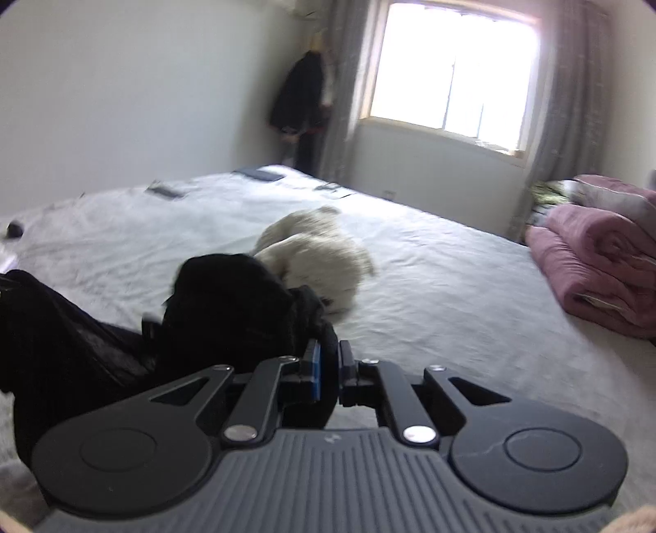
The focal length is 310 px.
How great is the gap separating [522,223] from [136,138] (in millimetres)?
2591

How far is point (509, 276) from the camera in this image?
0.796 m

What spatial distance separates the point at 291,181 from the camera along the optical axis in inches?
58.20

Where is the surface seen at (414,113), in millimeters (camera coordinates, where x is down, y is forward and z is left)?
(-1350, 2269, -711)

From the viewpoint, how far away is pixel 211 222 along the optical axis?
0.765 metres

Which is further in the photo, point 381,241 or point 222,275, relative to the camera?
point 381,241

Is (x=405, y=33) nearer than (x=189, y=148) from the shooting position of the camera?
No

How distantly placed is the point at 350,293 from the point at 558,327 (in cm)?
50.7

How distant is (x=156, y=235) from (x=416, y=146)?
215.8cm

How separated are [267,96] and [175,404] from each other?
8.508ft

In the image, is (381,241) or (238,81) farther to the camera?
(238,81)

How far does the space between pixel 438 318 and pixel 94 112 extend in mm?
1840

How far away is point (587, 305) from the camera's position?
2.049 feet

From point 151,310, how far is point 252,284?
324mm

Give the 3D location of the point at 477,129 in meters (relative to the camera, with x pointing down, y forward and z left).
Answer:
(-1.169, 2.095, -1.199)

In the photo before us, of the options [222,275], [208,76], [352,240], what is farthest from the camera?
[208,76]

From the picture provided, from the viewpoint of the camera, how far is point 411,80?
7.124 feet

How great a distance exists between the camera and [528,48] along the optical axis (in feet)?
5.172

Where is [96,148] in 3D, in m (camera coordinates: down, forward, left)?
(-0.685, 1.211, 1.290)

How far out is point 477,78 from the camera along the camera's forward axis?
75.50 inches

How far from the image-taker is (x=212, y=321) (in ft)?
0.504

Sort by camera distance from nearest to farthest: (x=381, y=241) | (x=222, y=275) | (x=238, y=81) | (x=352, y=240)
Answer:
1. (x=222, y=275)
2. (x=352, y=240)
3. (x=381, y=241)
4. (x=238, y=81)

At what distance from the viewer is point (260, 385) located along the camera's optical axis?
0.079m
